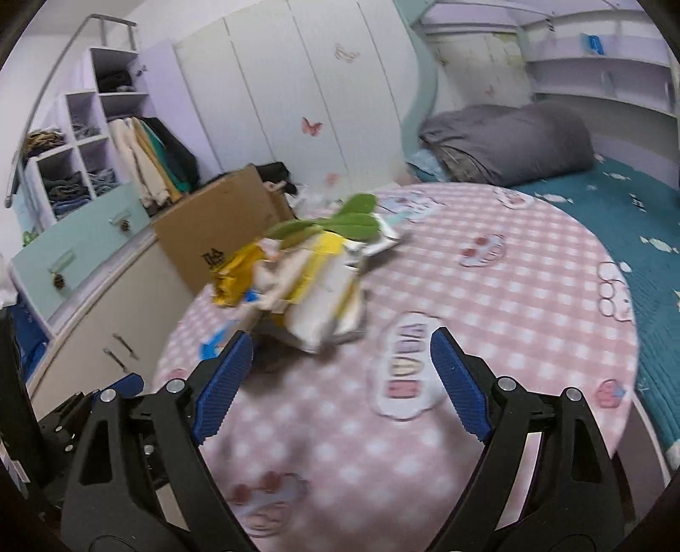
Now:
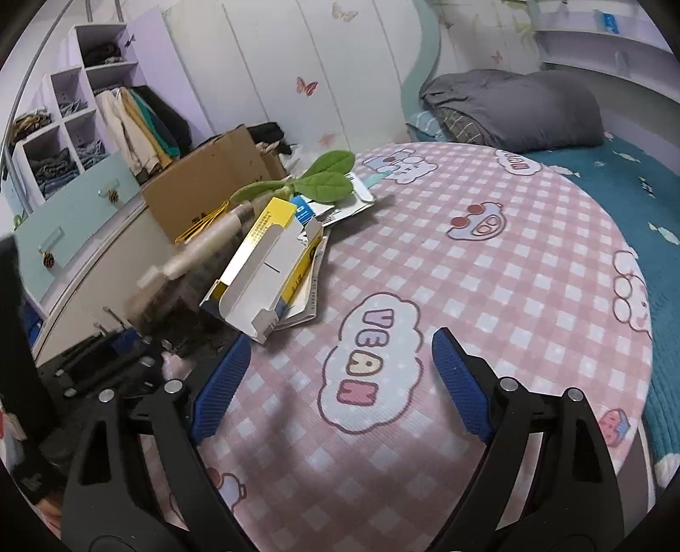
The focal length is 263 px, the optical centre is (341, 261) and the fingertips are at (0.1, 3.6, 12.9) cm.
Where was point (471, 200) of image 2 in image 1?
[477, 233]
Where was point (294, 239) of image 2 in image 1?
[343, 267]
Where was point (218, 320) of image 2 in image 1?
[272, 340]
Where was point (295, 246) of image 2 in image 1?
[345, 276]
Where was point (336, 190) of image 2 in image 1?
[365, 229]
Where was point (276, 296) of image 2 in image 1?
[332, 316]
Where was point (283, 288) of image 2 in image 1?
[337, 309]
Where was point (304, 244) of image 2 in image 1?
[351, 272]
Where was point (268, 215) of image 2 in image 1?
[322, 247]
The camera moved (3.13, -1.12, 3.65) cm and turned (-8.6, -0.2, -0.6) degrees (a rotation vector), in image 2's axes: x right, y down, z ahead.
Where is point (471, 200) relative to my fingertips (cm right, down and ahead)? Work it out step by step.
In image 1: (477, 233)
Lens distortion: too large to triangulate
Estimated depth ≈ 22.9 cm
Right of the camera ≈ 12.6 cm
Down from the camera ≈ -6.0 cm
Offset = (right, down, depth) - fingertips = (12.6, -6.0, 22.9) - (0.1, 3.6, 12.9) = (12.5, -9.6, 10.0) cm
Is that point where the fingertips would close? no
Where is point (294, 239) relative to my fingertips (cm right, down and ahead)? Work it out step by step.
In image 1: (343, 267)
Lens distortion: small
Corrected for the turn = (343, 267) rotated by (8.6, 0.2, 0.6) degrees = (344, 227)
Shift in x = 344 - 294 = 50 px
Pixels from centre = 344 - 341 = 3 px
Depth = (focal length · move right - pixels from centre · move ahead) / shift = (263 · 3.13 - 3 · 3.65) / 50 = (823.19 - 10.95) / 50 = 812.24 / 50 = 16.2 cm
Right of the camera = (x - centre x) · depth / focal length = (294 - 341) · 16.2 / 263 = -2.9 cm
Down from the camera = (y - centre y) · depth / focal length = (239 - 261) · 16.2 / 263 = -1.4 cm
Offset = (right, down, depth) - fingertips = (-2.9, -1.4, 16.2) - (0.1, 3.6, 12.9) = (-3.0, -5.0, 3.3) cm
Is that point where the fingertips would close? no
